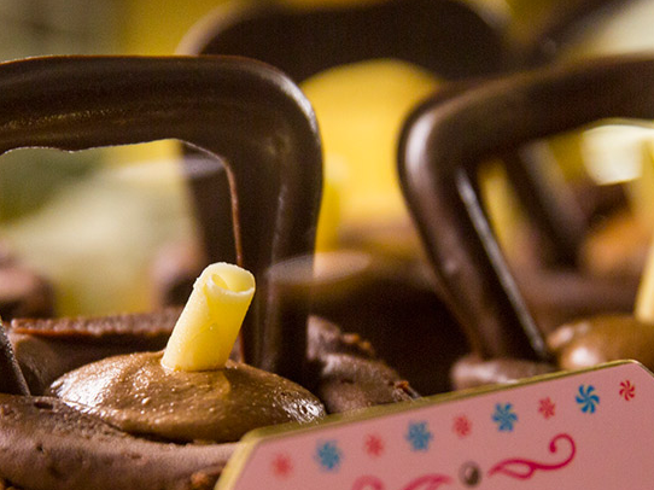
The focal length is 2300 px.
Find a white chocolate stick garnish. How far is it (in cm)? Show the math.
Position in the image: (209, 320)
Edge pixels: (181, 371), (239, 267)
Size in the image = √((239 - 181)² + (371 - 267)²) = 119 px
Physical size ≈ 1.8 cm
Depth = focal length · physical size / size in the image = 2300 · 1.8 / 119 = 34.8 cm
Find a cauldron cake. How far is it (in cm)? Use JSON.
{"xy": [57, 433], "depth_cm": 34.4}
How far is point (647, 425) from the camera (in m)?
0.32
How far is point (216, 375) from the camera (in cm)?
35.4
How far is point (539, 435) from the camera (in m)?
0.31
